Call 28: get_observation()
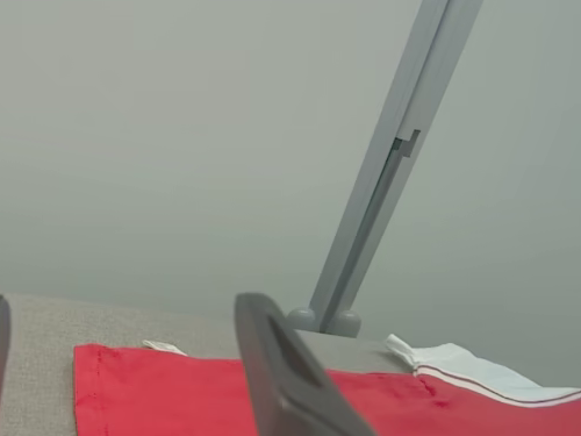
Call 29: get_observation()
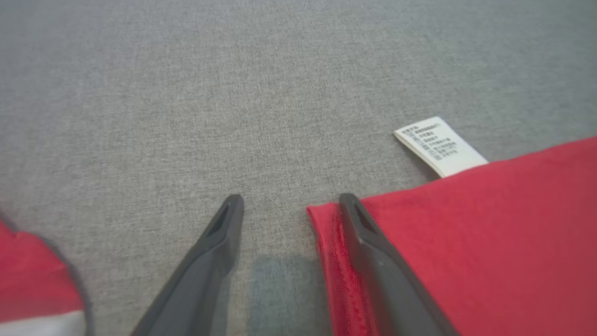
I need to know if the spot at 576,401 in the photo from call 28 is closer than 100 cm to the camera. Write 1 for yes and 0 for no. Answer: 1
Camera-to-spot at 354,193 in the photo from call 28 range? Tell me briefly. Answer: 80 cm or so.
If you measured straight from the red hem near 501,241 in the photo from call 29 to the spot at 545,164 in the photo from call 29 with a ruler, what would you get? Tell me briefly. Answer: About 5 cm, straight-line.
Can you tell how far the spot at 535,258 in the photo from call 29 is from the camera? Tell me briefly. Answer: About 9 cm from the camera.
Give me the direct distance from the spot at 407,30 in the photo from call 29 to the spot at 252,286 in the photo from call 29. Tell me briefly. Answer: Best guess: 17 cm.
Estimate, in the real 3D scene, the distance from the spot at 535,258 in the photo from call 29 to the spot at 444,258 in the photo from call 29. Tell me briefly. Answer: About 4 cm.
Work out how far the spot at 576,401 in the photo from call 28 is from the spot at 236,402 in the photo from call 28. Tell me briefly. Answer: roughly 28 cm
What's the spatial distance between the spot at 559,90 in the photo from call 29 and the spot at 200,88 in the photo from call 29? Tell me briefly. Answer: 21 cm or so.
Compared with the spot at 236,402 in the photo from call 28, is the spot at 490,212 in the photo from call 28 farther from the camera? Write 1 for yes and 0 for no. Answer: 1
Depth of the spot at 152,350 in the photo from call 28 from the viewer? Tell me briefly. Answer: 39 cm.
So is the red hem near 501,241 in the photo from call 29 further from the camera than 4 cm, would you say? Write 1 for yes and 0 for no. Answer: 1
